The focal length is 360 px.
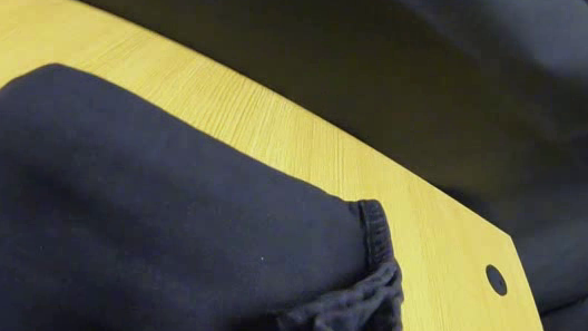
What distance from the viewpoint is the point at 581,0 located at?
0.797ft

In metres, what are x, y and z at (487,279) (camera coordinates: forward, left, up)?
(0.407, -0.261, -0.170)

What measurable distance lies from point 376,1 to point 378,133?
18.6 cm

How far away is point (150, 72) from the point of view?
32.1cm

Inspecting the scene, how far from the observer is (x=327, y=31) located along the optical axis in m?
0.333

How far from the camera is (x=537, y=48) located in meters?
0.296

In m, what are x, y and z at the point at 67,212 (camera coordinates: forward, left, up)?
(0.149, 0.112, -0.023)

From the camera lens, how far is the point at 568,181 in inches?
16.93

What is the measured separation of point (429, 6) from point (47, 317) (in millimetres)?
380

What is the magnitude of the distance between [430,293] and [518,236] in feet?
1.131

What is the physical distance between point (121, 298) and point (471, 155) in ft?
1.431

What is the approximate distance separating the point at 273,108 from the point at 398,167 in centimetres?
18.8

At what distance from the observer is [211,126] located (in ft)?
1.035

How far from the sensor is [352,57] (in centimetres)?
35.3

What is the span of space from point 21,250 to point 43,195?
3.4 centimetres

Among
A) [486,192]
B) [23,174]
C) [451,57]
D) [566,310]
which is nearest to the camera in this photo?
[23,174]

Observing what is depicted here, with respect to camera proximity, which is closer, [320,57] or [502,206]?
[320,57]

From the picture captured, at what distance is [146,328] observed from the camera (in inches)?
5.20

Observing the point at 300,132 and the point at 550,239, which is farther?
the point at 550,239

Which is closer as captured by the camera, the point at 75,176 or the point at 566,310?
the point at 75,176

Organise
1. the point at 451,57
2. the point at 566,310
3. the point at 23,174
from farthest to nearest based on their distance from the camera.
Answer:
1. the point at 566,310
2. the point at 451,57
3. the point at 23,174

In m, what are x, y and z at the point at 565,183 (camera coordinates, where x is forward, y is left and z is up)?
(0.435, -0.416, -0.020)

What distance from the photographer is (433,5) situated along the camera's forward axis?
28.9cm
